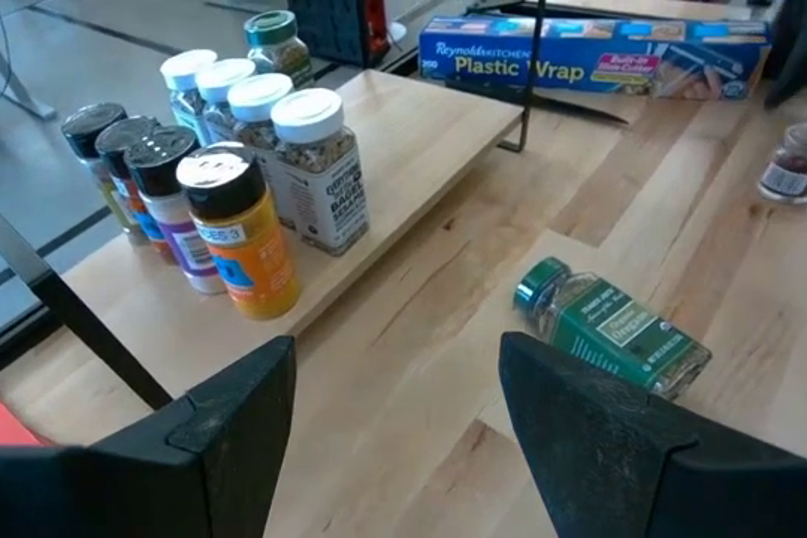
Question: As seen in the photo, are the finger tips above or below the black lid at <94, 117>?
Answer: Below.

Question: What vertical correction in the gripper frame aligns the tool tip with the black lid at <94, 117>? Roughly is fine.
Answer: Up by 4 centimeters.

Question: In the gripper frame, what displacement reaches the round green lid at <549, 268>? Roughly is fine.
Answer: Right by 12 centimeters, then down by 5 centimeters, then forward by 21 centimeters.

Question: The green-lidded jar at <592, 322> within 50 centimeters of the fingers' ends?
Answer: Yes.

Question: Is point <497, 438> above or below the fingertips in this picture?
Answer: Below.

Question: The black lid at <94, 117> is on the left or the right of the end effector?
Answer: Left.

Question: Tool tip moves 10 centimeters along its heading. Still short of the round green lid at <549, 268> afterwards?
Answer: Yes.

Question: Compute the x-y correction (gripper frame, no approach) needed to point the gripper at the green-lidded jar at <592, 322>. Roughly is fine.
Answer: Right by 13 centimeters, then down by 7 centimeters.

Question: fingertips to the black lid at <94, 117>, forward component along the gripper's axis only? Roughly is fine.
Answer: 26 centimeters.

